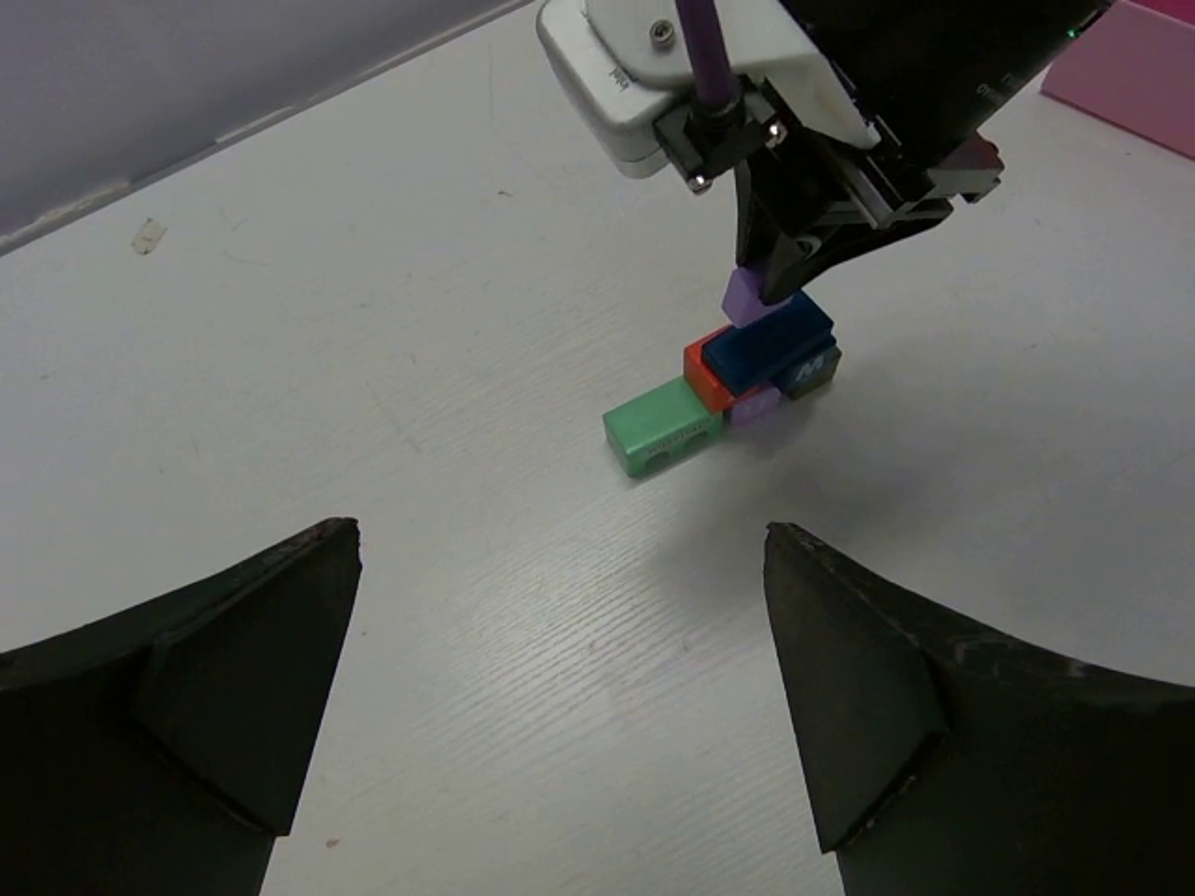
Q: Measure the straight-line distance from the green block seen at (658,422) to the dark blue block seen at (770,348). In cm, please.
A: roughly 7.4 centimeters
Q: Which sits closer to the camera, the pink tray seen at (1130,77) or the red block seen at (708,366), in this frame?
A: Closer: the red block
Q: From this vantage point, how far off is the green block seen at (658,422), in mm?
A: Around 397 millimeters.
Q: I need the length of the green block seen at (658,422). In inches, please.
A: It's 2.2 inches long.
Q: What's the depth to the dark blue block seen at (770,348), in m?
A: 0.356 meters from the camera.
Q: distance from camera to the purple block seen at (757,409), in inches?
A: I'd estimate 16.1 inches.
